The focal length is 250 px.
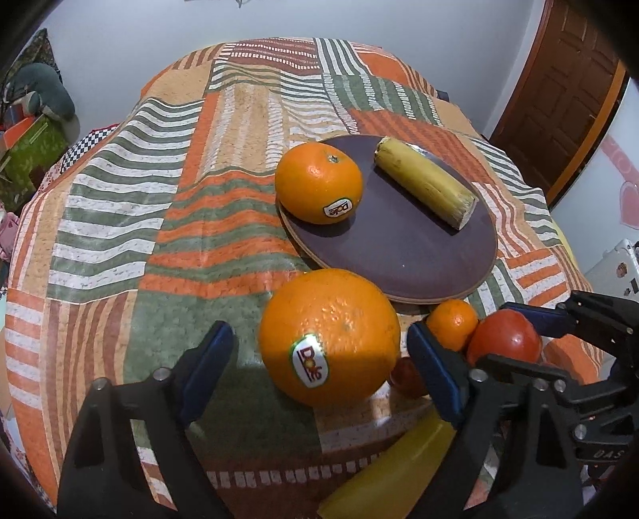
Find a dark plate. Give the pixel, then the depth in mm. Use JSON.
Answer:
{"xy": [399, 248], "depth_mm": 177}

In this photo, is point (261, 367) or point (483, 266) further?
point (483, 266)

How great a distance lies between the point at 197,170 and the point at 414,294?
0.216 m

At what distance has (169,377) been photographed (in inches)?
2.54

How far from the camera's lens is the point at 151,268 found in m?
0.141

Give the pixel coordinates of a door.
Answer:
(559, 100)

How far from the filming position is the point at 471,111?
143.0 cm

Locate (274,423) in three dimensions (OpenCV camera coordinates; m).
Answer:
(-0.023, 0.084, 0.102)

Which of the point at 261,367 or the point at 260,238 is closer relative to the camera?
the point at 261,367

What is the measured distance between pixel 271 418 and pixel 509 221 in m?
0.298

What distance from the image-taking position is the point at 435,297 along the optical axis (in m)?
0.142

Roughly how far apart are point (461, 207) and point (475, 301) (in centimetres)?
7.5

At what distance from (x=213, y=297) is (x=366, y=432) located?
0.117 m

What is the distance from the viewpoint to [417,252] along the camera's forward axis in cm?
17.7

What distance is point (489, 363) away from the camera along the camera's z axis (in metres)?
0.090

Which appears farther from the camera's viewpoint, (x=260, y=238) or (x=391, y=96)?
(x=391, y=96)

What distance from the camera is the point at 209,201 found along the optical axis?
0.578 feet

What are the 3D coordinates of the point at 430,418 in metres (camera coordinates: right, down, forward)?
(0.056, 0.082, 0.096)

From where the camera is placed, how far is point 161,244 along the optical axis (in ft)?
0.516

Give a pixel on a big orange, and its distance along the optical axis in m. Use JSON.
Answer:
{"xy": [328, 335], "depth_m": 0.088}
